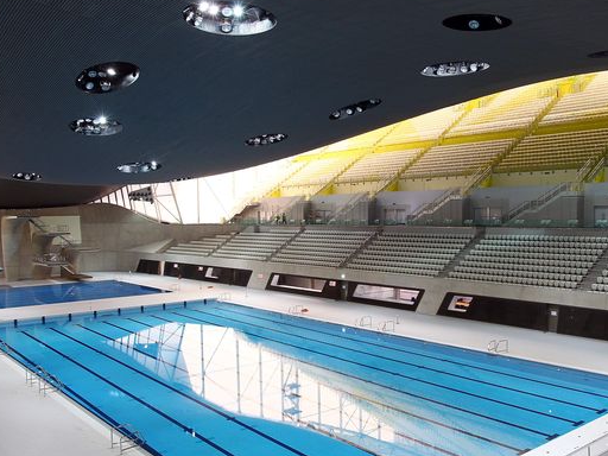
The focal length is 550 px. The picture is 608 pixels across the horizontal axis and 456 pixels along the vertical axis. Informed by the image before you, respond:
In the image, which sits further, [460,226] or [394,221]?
[394,221]

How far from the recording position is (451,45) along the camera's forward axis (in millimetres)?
8899

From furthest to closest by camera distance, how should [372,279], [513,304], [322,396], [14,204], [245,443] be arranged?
[14,204], [372,279], [513,304], [322,396], [245,443]

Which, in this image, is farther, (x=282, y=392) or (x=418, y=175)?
(x=418, y=175)

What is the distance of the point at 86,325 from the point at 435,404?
11927 millimetres

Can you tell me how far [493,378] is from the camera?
35.9 ft

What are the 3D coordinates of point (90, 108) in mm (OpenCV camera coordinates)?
(-4110, -2310, 11260)

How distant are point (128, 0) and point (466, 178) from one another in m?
19.5

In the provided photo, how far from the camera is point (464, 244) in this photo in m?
19.7

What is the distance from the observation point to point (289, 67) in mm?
9613

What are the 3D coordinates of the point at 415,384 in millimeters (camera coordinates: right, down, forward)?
(2210, 3095, 10735)

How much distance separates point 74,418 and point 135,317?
34.0ft

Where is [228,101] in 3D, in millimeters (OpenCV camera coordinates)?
(-1510, -2578, 11601)

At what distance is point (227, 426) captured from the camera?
8.83 meters

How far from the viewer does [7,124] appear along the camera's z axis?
469 inches

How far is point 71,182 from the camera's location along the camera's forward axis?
2255 centimetres

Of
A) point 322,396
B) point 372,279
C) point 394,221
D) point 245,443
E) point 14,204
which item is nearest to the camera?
point 245,443

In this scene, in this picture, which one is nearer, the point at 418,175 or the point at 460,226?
the point at 460,226

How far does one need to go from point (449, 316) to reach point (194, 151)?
9.32 meters

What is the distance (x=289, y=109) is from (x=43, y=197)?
2149 centimetres

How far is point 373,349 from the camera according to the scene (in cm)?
1353

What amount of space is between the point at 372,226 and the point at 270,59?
16.3m

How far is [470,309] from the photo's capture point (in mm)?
16390
